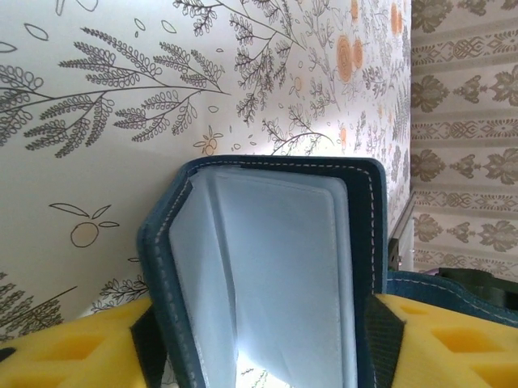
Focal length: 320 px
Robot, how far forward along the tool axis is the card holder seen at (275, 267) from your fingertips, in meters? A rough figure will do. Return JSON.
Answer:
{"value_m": 0.02}
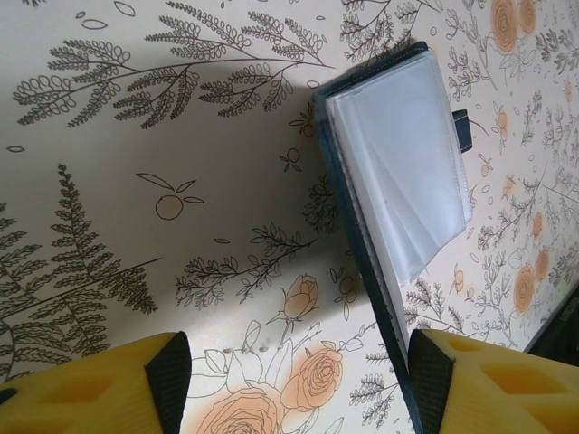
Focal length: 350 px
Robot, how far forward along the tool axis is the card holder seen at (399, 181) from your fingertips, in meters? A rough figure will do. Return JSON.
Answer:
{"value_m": 0.08}
